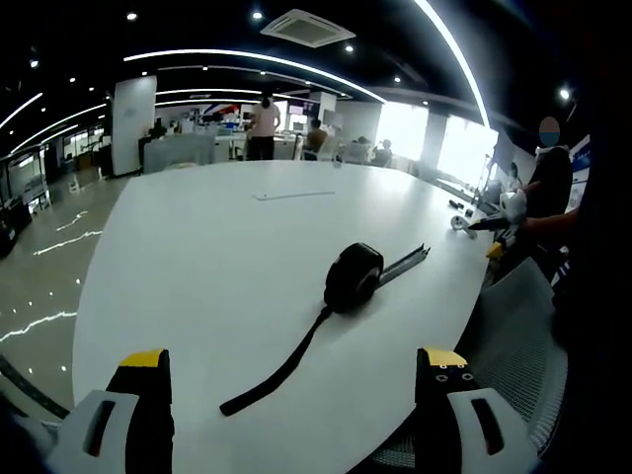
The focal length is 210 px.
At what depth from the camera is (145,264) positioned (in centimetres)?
28.9

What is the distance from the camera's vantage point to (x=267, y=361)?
0.200m

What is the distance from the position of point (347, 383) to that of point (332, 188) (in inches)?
28.82

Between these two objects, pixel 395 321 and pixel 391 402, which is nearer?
pixel 391 402

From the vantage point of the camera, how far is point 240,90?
4.703 m

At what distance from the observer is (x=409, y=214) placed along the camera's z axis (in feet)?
2.266

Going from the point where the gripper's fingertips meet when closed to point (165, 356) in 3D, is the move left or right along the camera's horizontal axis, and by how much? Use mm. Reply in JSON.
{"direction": "left", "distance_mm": 75}

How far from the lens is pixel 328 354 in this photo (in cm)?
21.9

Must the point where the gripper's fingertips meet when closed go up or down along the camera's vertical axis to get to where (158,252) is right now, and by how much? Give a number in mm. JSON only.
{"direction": "up", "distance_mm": 54}

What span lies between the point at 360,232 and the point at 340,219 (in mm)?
73

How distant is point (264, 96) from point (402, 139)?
3.918 meters

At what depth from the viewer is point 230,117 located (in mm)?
4925

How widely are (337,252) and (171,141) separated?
3.672 ft

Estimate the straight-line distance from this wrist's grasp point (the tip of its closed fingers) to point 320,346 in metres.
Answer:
0.126

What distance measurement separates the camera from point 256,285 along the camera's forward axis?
0.974ft

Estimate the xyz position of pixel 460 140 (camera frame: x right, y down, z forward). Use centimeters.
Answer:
(358.5, -247.7, 324.1)

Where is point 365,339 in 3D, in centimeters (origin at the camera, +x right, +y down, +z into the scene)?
(8.0, 11.4, 24.1)

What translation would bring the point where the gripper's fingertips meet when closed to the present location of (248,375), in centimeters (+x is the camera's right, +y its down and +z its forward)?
(-5.9, 7.1, 6.7)

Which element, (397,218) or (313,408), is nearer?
(313,408)

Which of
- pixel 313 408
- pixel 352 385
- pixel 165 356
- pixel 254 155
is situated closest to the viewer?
pixel 165 356

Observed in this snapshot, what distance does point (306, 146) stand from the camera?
3.080 metres

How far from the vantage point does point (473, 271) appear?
421 millimetres

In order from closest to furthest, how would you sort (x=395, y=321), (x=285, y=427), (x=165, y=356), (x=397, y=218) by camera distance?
(x=165, y=356) → (x=285, y=427) → (x=395, y=321) → (x=397, y=218)

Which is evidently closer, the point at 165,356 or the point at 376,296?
the point at 165,356

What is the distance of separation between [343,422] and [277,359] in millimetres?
98

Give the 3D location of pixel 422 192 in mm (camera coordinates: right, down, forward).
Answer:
(777, -376, 1166)

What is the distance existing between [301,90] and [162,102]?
4573mm
